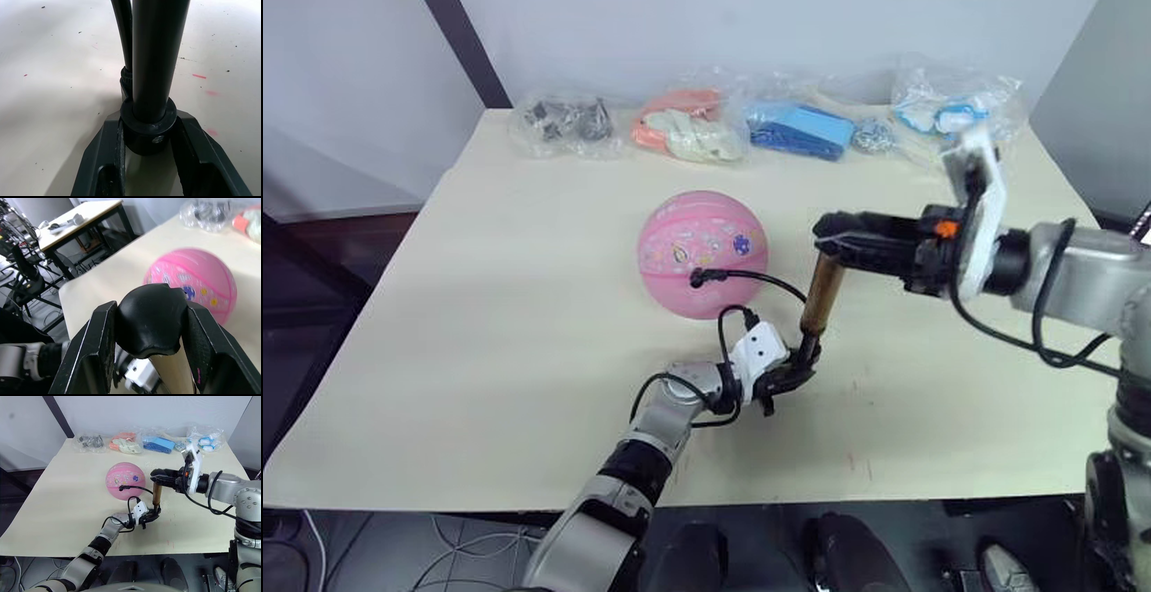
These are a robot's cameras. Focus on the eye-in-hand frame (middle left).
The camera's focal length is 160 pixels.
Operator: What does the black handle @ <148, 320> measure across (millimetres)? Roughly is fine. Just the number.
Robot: 38
